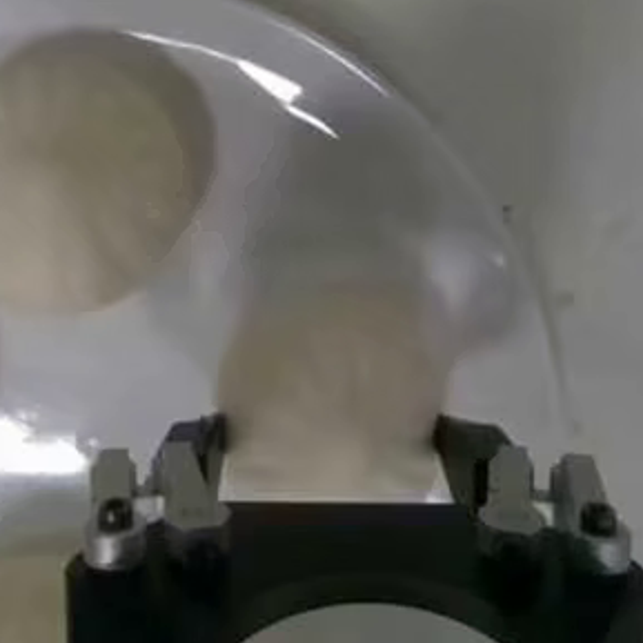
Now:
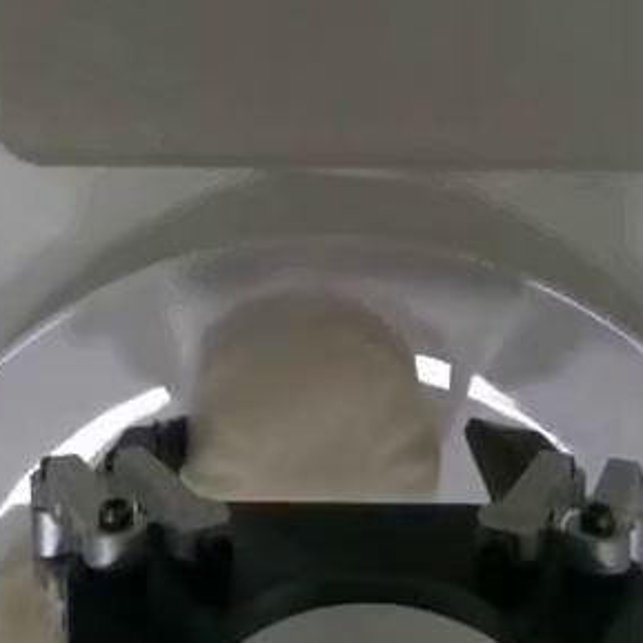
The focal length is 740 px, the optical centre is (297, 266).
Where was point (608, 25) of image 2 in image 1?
out of view
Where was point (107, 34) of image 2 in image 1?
out of view
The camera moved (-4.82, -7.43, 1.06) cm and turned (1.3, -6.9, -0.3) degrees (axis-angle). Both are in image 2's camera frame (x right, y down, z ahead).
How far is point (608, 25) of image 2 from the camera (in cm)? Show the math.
Same point in image 1: out of view, so can't triangulate
Depth ≈ 25.3 cm
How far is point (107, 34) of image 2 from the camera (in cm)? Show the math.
Same point in image 1: out of view, so can't triangulate
Depth ≈ 25.1 cm
